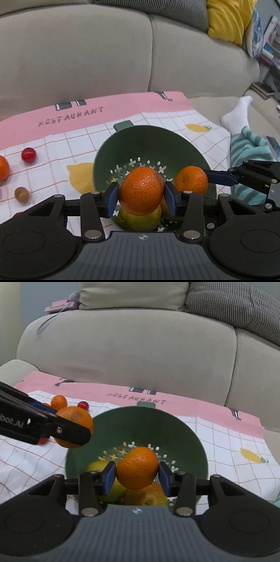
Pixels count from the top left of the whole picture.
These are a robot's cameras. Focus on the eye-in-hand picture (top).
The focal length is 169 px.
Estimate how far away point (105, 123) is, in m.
0.386
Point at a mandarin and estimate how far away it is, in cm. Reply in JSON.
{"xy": [141, 190], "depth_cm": 12.8}
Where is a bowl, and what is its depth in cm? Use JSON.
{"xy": [153, 141], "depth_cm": 31.0}
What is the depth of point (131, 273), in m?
0.041
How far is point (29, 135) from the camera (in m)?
0.307
